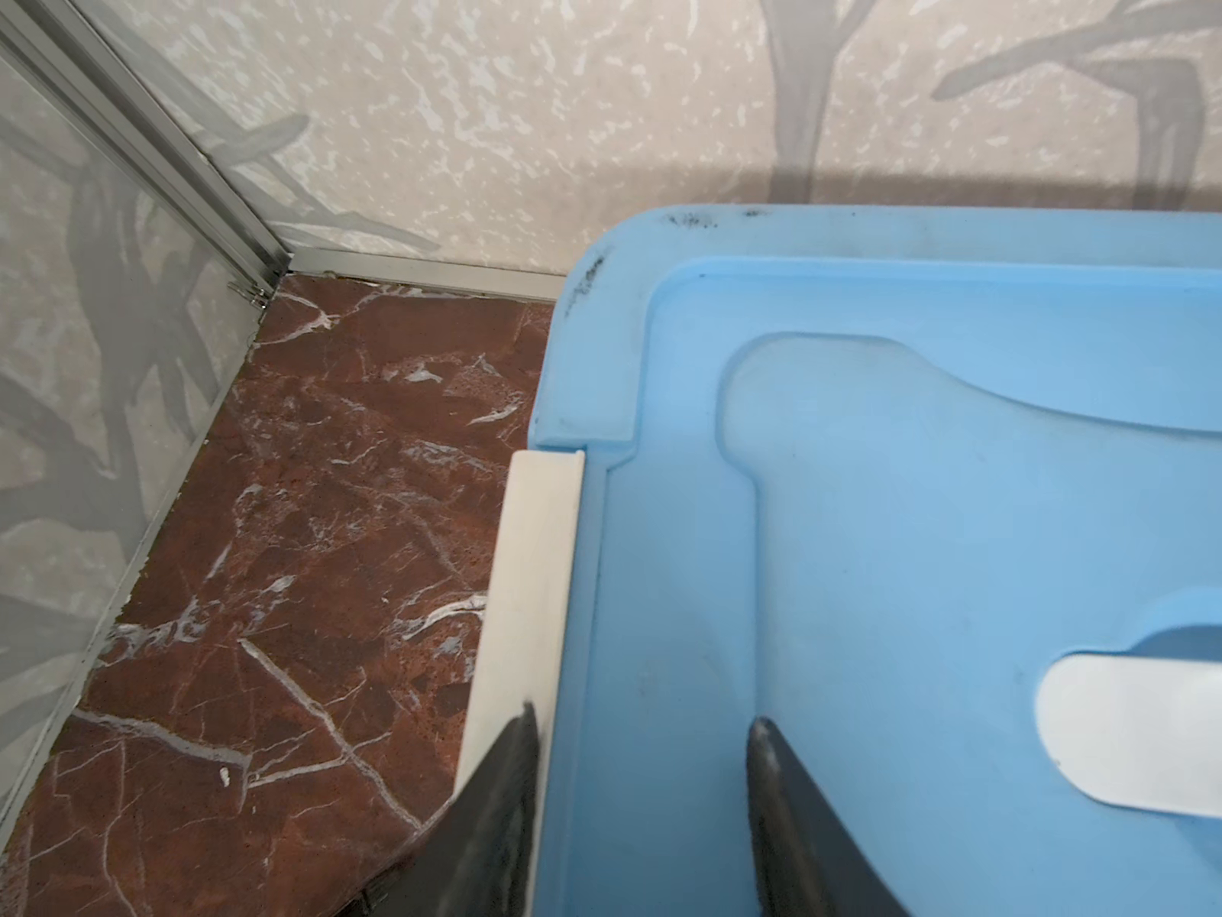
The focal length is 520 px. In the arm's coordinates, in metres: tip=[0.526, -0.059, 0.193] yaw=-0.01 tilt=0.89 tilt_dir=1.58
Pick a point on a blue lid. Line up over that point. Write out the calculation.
Blue lid: pixel (959, 444)
Going straight down, the gripper lands at: (639, 753)
Offset right in the picture ≈ 0.074 m
Offset up in the picture ≈ 0.059 m
Picture right, in the arm's axes = (cos(yaw), sin(yaw)) = (cos(-0.01), sin(-0.01)) = (1.000, -0.010)
Picture up, in the arm's axes = (-sin(yaw), cos(yaw)) = (0.010, 1.000)
Move = offset right × picture right + offset up × picture up = 0.074 × (1.000, -0.010) + 0.059 × (0.010, 1.000) = (0.075, 0.058) m
Target = tip + move = (0.526, -0.059) + (0.075, 0.058) = (0.601, -0.001) m
Length of the move = √(0.075² + 0.058²) = 0.095 m
Lined up to begin with (within 0.02 m)? 0.095 ≥ 0.02, so no
